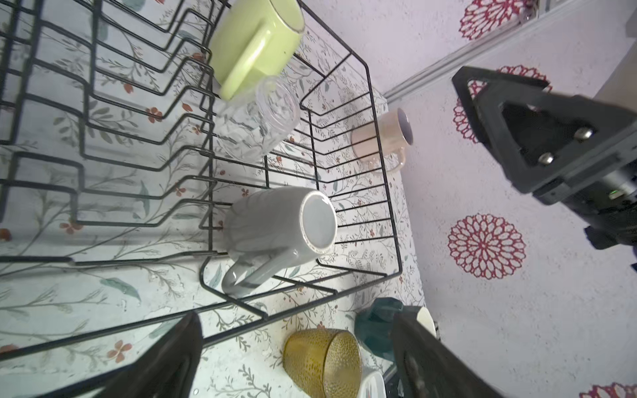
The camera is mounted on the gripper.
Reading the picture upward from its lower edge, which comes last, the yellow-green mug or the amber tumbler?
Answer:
the yellow-green mug
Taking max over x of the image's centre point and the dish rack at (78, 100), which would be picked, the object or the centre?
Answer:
the centre
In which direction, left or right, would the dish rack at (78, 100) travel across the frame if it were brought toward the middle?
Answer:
right
